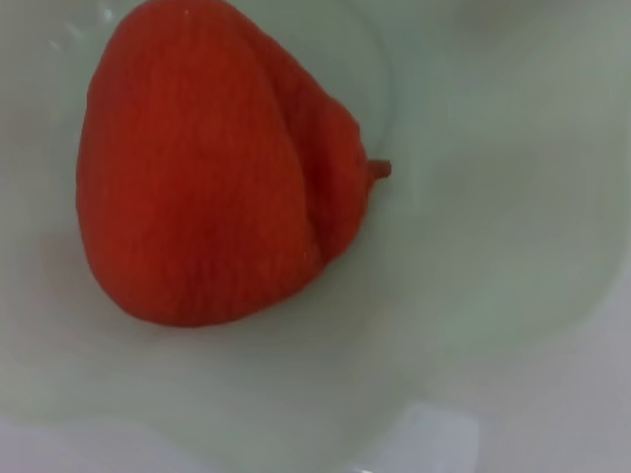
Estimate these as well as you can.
the orange grasp width (cm)	7.6
distance the orange at pixel (205,230) to the plate at pixel (489,86) (cm)	9.6
farther from camera (the orange vs the plate)	plate
